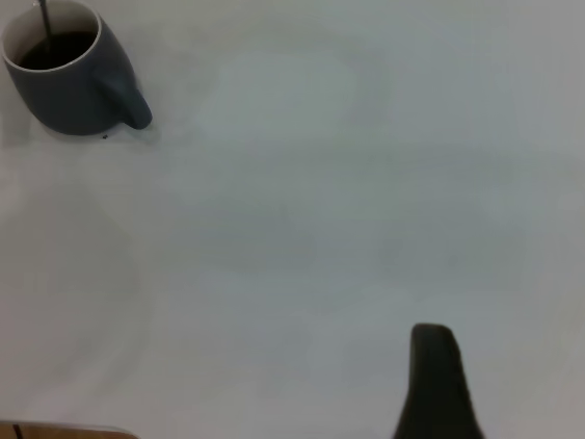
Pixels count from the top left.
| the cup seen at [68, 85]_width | 0.095 m. |
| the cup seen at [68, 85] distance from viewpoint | 0.523 m. |
